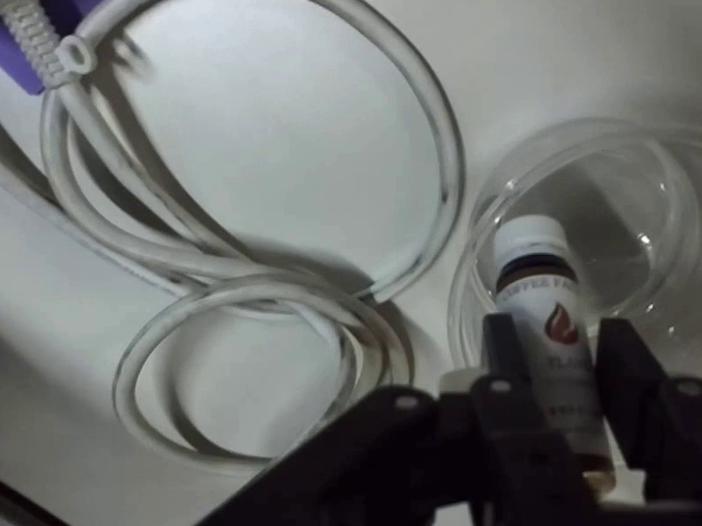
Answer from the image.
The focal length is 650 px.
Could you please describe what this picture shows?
A dark gripper is at a small brown bottle with a white cap and a flame picture on its label, on a pale surface with a coiled whitish cable, a clear round plastic-looking item and a bit of something purple in the corner.
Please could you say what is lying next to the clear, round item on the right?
A small bottle with a white cap is next to it.
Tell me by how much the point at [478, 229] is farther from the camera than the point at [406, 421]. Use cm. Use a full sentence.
The front-to-back separation from the point at [406, 421] back to the point at [478, 229] is 14.1 centimeters.
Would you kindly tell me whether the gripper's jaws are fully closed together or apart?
The jaws are apart, with one on either side of an object.
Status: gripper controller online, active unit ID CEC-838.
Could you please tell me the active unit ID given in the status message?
The active unit ID is CEC-838.
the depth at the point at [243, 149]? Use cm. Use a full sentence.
The distance between the lens and the point at [243, 149] is 25.9 centimeters.
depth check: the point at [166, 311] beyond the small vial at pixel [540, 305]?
Yes
